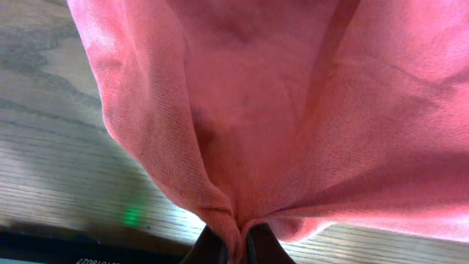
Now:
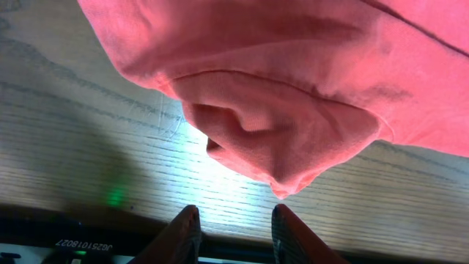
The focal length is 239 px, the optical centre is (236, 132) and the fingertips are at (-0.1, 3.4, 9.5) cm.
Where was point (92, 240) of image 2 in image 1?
[110, 260]
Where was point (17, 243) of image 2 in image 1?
[41, 261]
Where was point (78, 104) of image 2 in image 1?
[102, 129]
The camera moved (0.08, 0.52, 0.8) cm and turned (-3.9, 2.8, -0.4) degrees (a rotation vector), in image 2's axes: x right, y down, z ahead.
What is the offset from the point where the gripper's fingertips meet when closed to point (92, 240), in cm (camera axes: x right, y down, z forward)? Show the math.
Same point in image 1: (110, 260)
Lens distortion: small
With the camera's turn undone = (110, 260) rotated by (3.9, -2.8, 0.4) degrees = (98, 242)
Disparity in x = 98 - 92 = 6 px, too small to triangulate
Estimated depth ≈ 20.9 cm
Right of the camera ≈ -12.8 cm
Down from the camera ≈ 9.6 cm
From the fingertips = (right, down, depth) - fingertips = (-12.8, 9.6, 20.9) - (-0.1, 3.4, 9.5) = (-12.7, 6.2, 11.4) cm
Between the fingers? no
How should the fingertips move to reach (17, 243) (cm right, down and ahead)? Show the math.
Same point in image 1: (41, 261)
Lens distortion: small
With the camera's turn undone = (41, 261) rotated by (3.9, -2.8, 0.4) degrees = (27, 244)
Disparity in x = 27 - 17 = 10 px
Pixels from centre = 27 - 236 = -209 px
Depth = (focal length * move right - pixels from centre * move ahead) / disparity = (239 * 0.08 - (-209) * 0.8) / 10 = (19.12 - (-167.2)) / 10 = 186.32 / 10 = 18.6 cm
Right of the camera ≈ -17.2 cm
Down from the camera ≈ 8.7 cm
From the fingertips = (right, down, depth) - fingertips = (-17.2, 8.7, 18.6) - (-0.1, 3.4, 9.5) = (-17.1, 5.3, 9.1) cm
Between the fingers? no
